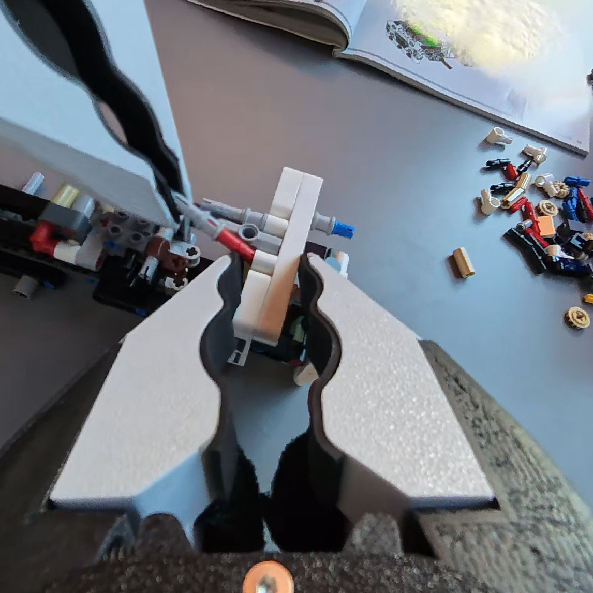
Which object has the greater depth, the red-and-grey pin located at (227, 238) or the spot at pixel (184, 409)?
1) the red-and-grey pin located at (227, 238) 2) the spot at pixel (184, 409)
1

Estimate the camera's range to the spot at pixel (309, 254).
1) 0.131 m 2) 0.074 m 3) 0.412 m 4) 0.233 m
1

the depth at the white lego assembly located at (292, 230)?
1) 0.039 m 2) 0.076 m 3) 0.148 m
3

Is the spot at pixel (366, 344) farther from the camera than the spot at pixel (476, 135), or is it the other way around?
1) the spot at pixel (476, 135) 2) the spot at pixel (366, 344)
1

